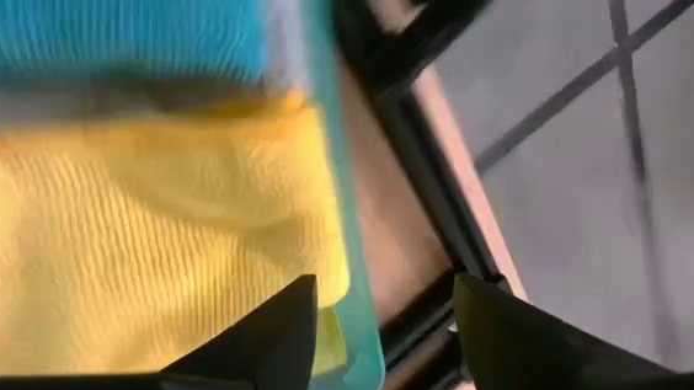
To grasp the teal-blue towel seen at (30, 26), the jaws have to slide left.
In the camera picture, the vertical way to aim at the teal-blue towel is up.
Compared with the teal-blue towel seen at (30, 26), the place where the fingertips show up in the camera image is lower.
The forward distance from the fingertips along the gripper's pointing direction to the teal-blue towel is 6mm.
